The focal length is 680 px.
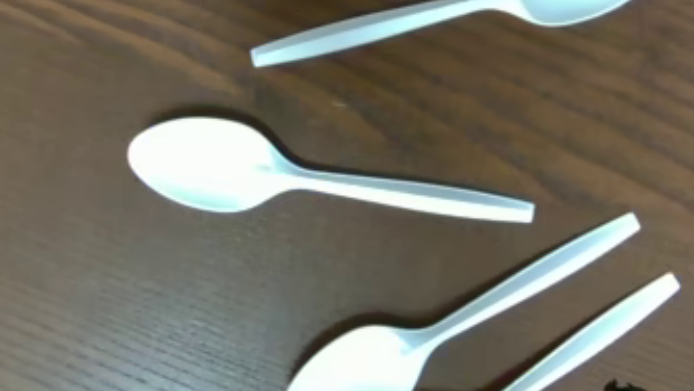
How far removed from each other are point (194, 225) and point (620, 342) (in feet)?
0.610

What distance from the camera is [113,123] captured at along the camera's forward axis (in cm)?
27.9

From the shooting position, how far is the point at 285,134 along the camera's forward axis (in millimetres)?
285

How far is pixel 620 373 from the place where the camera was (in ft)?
0.979

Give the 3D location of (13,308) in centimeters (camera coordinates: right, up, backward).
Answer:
(-14.3, -4.9, -27.5)

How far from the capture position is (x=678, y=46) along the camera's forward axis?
300 millimetres

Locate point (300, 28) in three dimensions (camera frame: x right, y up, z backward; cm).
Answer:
(-2.0, 7.1, -28.5)

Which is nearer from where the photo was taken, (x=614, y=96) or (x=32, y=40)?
(x=32, y=40)

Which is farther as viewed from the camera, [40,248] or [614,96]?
[614,96]

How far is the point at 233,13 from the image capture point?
283 mm

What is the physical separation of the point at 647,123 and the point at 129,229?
0.223m

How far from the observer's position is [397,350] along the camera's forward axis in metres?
0.283

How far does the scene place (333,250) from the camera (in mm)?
287

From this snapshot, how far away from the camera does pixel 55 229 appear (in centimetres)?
27.7

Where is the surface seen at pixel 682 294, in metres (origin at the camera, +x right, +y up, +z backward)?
(0.140, -0.041, -0.301)

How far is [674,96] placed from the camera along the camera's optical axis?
11.79 inches

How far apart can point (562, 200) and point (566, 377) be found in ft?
0.244

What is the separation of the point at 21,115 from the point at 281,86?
11.2 centimetres

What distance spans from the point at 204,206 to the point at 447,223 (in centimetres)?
10.2

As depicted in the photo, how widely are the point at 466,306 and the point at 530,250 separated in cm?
3.6
